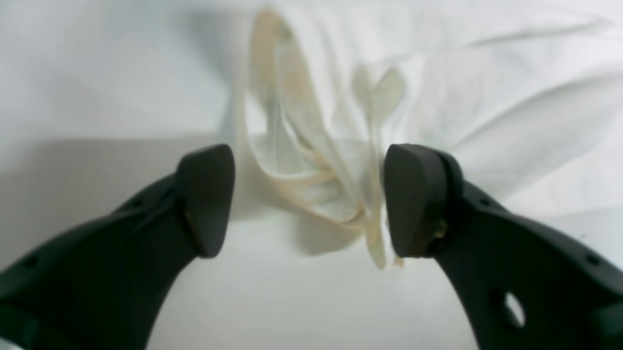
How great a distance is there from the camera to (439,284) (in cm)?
17.7

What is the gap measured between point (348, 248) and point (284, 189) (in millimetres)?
59

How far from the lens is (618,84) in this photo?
0.566 feet

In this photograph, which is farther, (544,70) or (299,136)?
(544,70)

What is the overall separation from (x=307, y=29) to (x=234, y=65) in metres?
0.036

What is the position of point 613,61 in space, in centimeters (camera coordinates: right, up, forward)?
(19.3, 7.6, 16.7)

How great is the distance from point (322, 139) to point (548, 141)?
15.8 cm

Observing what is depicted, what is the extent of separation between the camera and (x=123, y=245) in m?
0.060

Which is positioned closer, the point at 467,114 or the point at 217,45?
the point at 217,45

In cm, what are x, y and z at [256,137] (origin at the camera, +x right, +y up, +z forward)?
(-2.6, 1.8, 11.5)

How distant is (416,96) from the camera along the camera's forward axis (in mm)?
139

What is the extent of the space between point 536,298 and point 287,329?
0.135 meters

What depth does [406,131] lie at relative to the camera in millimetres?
141

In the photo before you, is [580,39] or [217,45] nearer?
[217,45]

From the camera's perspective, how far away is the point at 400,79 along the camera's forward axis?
0.424 ft

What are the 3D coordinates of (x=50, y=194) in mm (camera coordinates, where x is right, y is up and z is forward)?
(-114, -7, 111)

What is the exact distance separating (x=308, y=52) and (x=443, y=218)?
87 mm

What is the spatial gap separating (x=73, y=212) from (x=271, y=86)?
0.103 m

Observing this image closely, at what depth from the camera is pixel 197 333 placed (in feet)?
0.462

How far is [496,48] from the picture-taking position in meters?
0.146

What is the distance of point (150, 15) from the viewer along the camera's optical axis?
0.104 metres
